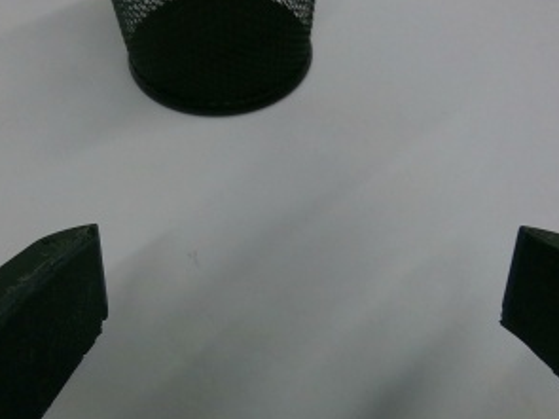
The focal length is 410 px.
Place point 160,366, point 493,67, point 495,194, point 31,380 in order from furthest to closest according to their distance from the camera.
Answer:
point 493,67, point 495,194, point 160,366, point 31,380

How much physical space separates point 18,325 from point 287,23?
132 millimetres

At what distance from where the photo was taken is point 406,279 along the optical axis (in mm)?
137

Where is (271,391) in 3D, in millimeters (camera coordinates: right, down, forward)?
(-2, 53, 119)

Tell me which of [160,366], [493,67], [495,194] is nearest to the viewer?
[160,366]

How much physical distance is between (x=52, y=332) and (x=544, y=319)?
90mm

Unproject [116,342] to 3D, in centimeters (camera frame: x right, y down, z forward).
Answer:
(-5.0, 4.1, 12.5)

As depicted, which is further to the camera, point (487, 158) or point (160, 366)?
point (487, 158)

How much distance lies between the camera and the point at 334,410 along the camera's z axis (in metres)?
0.117

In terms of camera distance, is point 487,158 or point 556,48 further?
point 556,48

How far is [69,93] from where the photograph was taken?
17.8 centimetres

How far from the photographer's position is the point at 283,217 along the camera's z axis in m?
0.148

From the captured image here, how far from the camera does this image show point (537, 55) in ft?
0.640

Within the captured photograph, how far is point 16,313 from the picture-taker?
0.059m

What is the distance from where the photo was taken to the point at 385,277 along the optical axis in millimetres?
137

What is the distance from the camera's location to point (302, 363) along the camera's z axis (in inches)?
4.84

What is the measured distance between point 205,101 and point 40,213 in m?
0.076

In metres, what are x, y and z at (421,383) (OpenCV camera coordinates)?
(0.041, 0.051, 0.121)

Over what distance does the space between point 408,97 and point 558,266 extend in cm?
11.8

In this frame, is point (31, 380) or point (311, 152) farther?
point (311, 152)

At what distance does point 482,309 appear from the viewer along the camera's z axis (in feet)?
0.434

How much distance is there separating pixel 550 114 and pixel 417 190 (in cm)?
7.4

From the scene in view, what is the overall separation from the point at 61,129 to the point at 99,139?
0.059 feet
